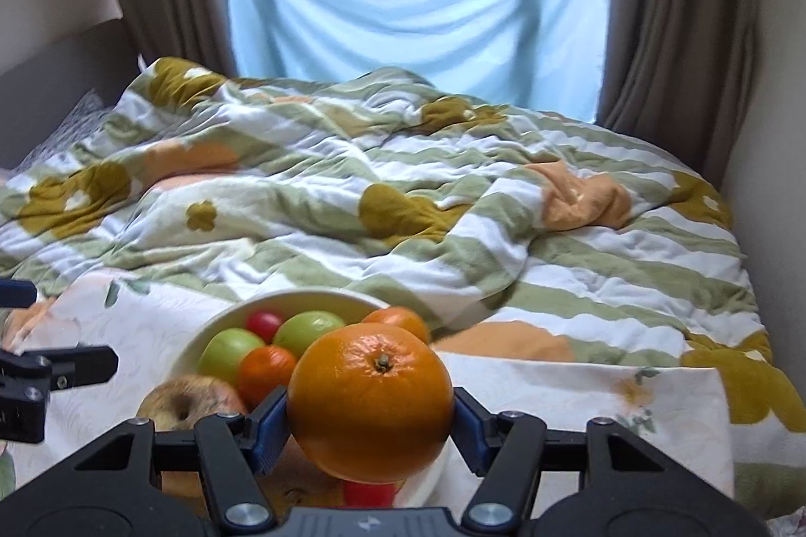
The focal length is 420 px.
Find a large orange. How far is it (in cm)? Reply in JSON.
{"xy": [369, 392], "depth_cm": 10.9}
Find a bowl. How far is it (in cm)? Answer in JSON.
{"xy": [348, 304], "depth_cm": 29.8}
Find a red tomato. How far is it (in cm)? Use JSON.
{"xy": [356, 495], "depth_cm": 20.7}
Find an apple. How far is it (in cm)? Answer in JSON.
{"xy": [224, 352], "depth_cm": 24.9}
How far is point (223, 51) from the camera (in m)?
1.21
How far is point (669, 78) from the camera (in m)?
0.81
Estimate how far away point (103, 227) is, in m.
0.79
